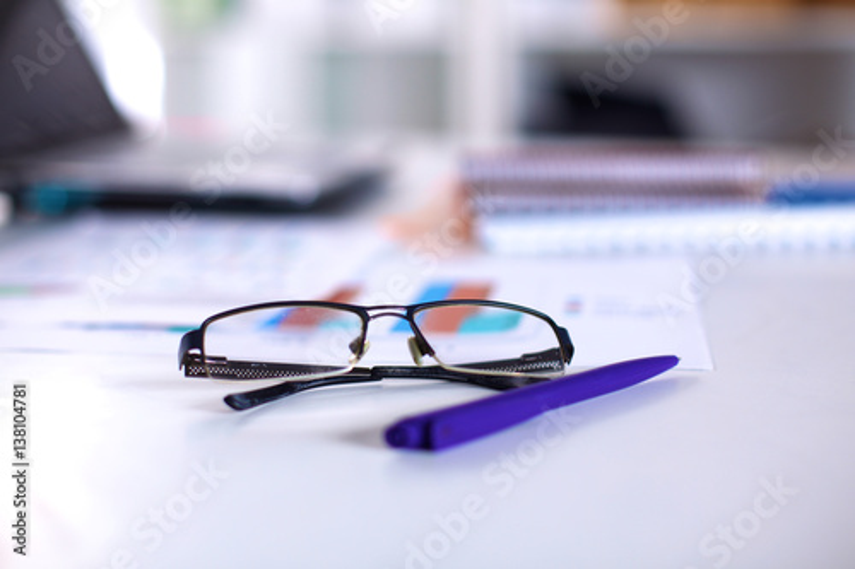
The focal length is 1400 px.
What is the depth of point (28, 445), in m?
0.427
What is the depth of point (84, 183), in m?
0.729
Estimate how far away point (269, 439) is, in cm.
42.6
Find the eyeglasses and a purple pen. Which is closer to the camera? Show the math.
Eyeglasses: at (346, 342), depth ≈ 50.4 cm
Purple pen: at (520, 404), depth ≈ 42.3 cm
Depths: 42.3 < 50.4
Closer: purple pen
